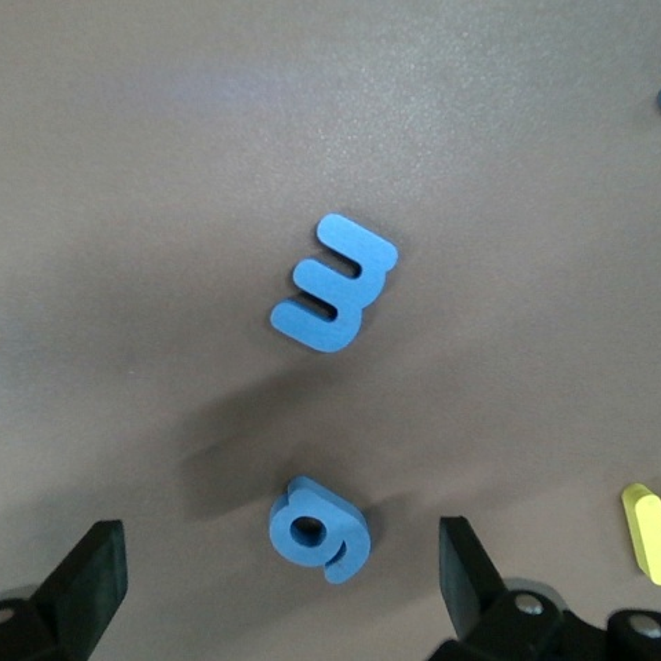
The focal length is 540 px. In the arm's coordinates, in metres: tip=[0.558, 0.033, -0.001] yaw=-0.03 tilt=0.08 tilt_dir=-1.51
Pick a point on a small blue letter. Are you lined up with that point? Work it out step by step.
Small blue letter: at (335, 540)
Spot straight below the gripper: (283, 526)
Gap right in the image ~ 0.016 m
Gap up in the image ~ -0.004 m
Image right, in the arm's axes = (cos(yaw), sin(yaw)) = (cos(-0.03), sin(-0.03)) = (1.000, -0.030)
Image up, in the arm's axes = (-sin(yaw), cos(yaw)) = (0.030, 1.000)
Move = gap right * image right + gap up * image up = 0.016 * (1.000, -0.030) + (-0.004) * (0.030, 1.000) = (0.016, -0.004) m
New position = tip + move = (0.558, 0.033) + (0.016, -0.004) = (0.574, 0.029) m
Length of the move = sqrt(0.016**2 + (-0.004)**2) = 0.016 m
Lined up (within 0.02 m)? 0.016 < 0.02, so yes
